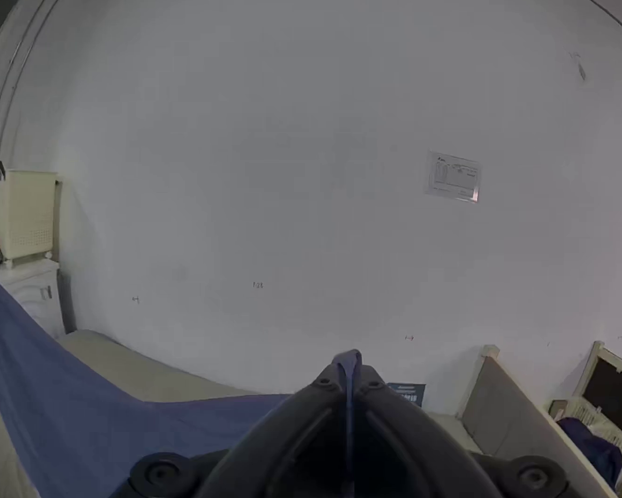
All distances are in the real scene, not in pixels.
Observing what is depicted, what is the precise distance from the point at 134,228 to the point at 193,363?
0.674 m

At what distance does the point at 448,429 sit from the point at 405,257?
28.22 inches

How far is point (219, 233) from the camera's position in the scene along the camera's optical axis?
39.86 inches

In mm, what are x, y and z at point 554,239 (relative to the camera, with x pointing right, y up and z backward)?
(985, 44, -775)

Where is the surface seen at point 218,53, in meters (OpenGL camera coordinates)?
(-0.446, 0.855, -0.945)

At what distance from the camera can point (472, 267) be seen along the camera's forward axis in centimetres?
85.7

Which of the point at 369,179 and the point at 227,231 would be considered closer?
the point at 369,179

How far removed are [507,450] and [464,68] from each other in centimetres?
136.9

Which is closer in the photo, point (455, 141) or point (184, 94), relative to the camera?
point (455, 141)

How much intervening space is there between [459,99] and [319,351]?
1118 millimetres

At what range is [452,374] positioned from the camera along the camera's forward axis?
908 mm

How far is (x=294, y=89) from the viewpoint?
2.975ft

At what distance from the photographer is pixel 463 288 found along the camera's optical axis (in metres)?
0.870

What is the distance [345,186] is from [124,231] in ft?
3.450

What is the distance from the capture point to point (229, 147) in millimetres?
973

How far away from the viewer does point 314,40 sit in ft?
2.853

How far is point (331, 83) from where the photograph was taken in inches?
34.59

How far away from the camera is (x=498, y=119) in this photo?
77.2 cm

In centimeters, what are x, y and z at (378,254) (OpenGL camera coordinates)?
(23.6, -1.8, -91.5)

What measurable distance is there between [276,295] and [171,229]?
53.6cm
